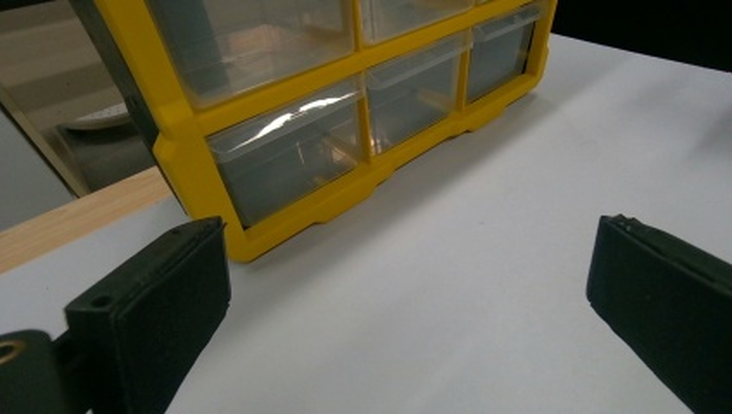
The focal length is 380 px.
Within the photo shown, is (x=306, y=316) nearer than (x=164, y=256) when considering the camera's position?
No

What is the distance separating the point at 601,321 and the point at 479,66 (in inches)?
9.82

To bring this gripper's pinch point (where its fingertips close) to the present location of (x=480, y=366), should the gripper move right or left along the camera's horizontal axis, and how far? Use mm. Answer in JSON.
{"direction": "right", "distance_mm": 54}

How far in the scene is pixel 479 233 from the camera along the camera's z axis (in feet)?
0.932

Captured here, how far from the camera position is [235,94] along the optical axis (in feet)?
0.688

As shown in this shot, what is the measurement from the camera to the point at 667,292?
0.065m

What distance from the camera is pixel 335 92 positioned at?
25.0cm

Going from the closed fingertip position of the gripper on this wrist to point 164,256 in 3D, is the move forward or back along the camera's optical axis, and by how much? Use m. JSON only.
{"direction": "back", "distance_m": 0.041}

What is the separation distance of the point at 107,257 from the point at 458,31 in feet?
1.098

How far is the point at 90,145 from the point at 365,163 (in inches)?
64.13

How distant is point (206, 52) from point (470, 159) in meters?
0.247

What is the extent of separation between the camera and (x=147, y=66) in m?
0.172

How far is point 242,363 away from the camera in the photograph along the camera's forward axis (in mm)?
220

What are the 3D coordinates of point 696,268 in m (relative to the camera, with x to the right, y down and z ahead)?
(0.055, 0.010, 0.061)

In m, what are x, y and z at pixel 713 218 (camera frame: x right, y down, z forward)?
(0.263, 0.009, 0.280)

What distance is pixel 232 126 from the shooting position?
216 millimetres

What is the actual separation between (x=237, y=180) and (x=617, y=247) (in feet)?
0.712

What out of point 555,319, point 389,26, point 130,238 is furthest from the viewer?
point 130,238

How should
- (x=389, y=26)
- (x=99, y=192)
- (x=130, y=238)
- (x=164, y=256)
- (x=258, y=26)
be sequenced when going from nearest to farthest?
(x=164, y=256) < (x=258, y=26) < (x=389, y=26) < (x=130, y=238) < (x=99, y=192)

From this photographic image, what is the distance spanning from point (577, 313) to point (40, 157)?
4.569ft

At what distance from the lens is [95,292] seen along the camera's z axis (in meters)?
0.060

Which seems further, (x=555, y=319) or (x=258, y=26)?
(x=555, y=319)

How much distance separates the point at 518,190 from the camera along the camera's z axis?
317 millimetres

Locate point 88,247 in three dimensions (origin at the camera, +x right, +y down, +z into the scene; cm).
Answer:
(-22.5, 3.4, 30.2)

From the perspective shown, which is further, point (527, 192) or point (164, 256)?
point (527, 192)

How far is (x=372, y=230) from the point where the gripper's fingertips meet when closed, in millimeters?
181

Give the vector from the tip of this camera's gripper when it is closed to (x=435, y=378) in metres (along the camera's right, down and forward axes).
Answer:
(0.029, 0.089, 0.094)
